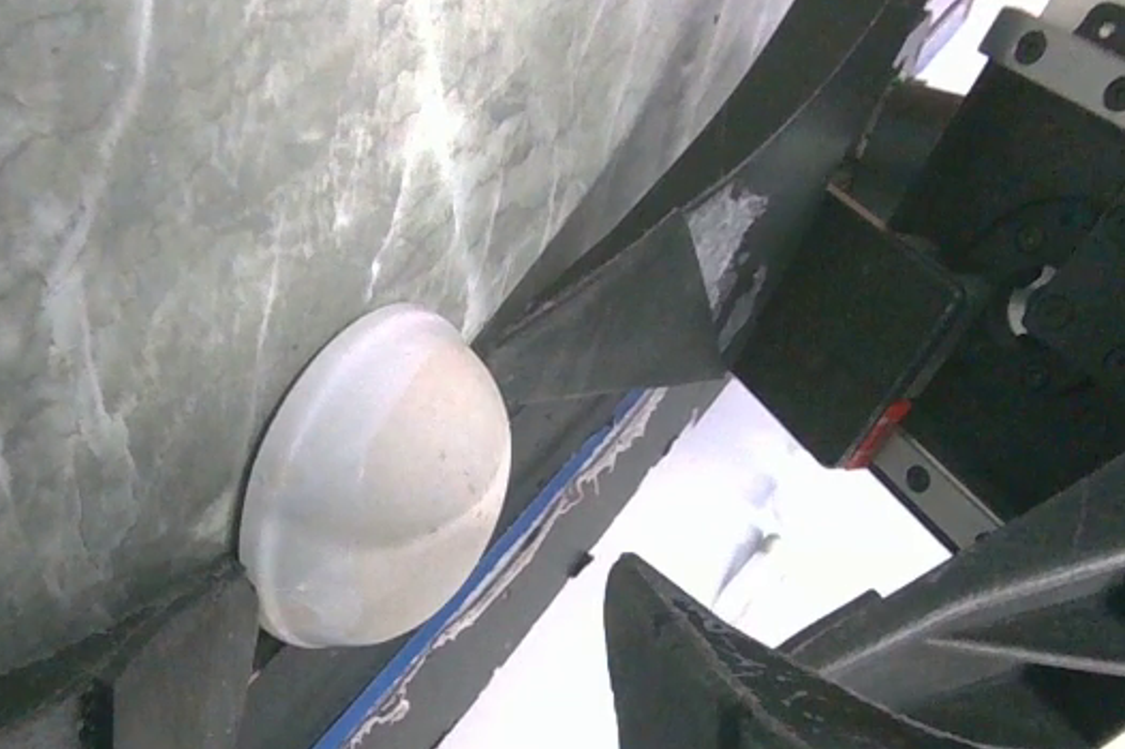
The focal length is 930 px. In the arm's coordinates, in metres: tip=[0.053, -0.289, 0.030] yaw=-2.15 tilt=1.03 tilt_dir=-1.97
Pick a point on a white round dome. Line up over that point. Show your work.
White round dome: at (383, 465)
Going straight down, the gripper lands at: (387, 546)
Gap right in the image ≈ 0.004 m
Gap up in the image ≈ 0.014 m
Image right, in the arm's axes = (cos(yaw), sin(yaw)) = (cos(-2.15), sin(-2.15)) = (-0.547, -0.837)
Image up, in the arm's axes = (-sin(yaw), cos(yaw)) = (0.837, -0.547)
Move = gap right × image right + gap up × image up = 0.004 × (-0.547, -0.837) + 0.014 × (0.837, -0.547) = (0.010, -0.011) m
Goal = tip + move = (0.053, -0.289) + (0.010, -0.011) = (0.063, -0.300) m
Distance to move = √(0.010² + (-0.011)²) = 0.015 m
Lined up to begin with (within 0.02 m)? 0.015 < 0.02, so yes
